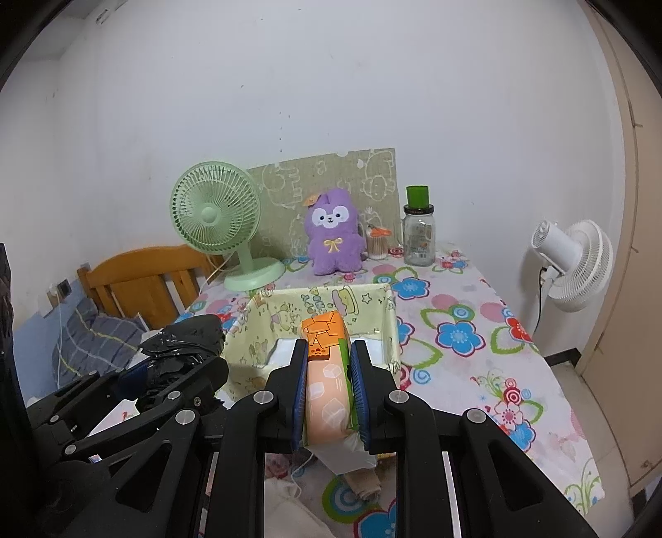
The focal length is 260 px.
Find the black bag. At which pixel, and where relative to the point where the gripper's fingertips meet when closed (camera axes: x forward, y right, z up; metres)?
(182, 339), offset (0.016, -0.098, -0.001)

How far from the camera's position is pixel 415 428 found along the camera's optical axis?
0.193 feet

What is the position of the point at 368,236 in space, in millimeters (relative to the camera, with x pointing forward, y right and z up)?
(628, 99, 118)

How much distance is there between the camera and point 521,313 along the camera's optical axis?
765mm

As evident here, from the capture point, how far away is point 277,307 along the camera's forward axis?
1.217 ft

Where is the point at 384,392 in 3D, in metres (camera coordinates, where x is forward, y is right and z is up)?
(0.080, 0.019, -0.037)

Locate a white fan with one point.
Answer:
[575,261]

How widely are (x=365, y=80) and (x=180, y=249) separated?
756mm

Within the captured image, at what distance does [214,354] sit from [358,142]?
2.037ft

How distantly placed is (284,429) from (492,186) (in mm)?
787

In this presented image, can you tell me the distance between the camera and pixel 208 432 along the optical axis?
0.203ft

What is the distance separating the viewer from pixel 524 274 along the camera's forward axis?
2.280 ft

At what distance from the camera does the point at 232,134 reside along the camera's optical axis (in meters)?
0.593

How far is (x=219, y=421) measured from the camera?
0.222 feet

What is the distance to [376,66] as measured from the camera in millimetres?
477

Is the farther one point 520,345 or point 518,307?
point 518,307

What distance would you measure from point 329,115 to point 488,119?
0.450 m

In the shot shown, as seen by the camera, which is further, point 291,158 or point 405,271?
point 291,158

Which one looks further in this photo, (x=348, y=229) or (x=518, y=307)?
(x=518, y=307)

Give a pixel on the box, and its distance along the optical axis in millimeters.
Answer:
(389, 319), 269 millimeters
